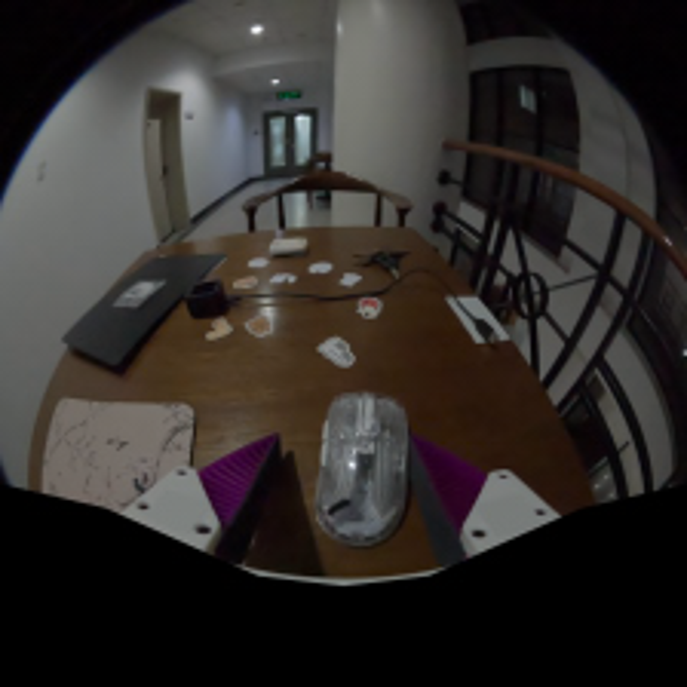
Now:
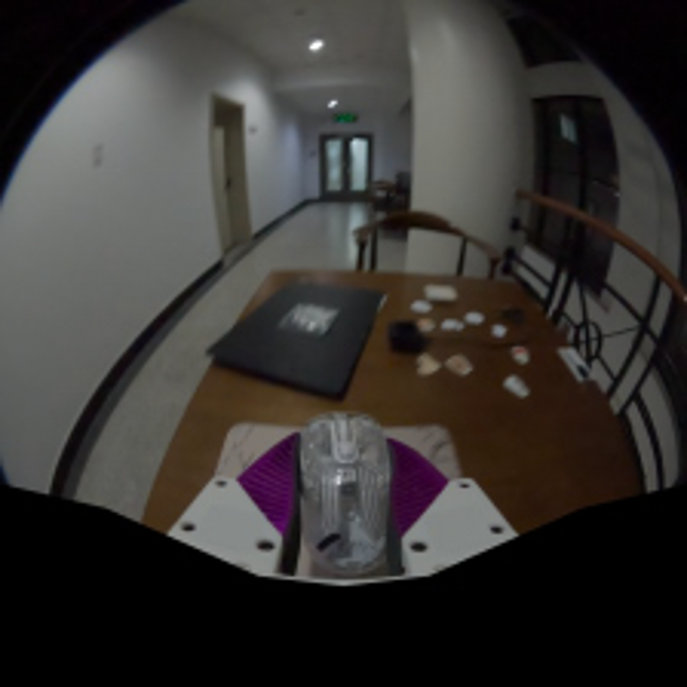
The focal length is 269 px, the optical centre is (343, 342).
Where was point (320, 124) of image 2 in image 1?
[264, 102]
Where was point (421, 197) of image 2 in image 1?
[341, 162]
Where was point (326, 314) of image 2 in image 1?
[153, 287]
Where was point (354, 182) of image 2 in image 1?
[298, 157]
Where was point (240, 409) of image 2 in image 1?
[67, 386]
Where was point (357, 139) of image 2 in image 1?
[301, 115]
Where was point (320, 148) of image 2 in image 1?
[264, 127]
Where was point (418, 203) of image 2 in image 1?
[338, 167]
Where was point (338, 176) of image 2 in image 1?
[283, 152]
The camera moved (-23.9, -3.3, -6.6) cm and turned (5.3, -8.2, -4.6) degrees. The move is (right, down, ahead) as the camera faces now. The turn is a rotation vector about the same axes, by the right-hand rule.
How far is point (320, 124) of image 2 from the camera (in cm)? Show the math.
Same point in image 1: (264, 102)
Lens distortion: too large to triangulate
Estimated depth ≈ 494.1 cm
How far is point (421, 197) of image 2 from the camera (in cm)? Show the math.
Same point in image 1: (341, 162)
Lens distortion: too large to triangulate
Estimated depth ≈ 152.0 cm
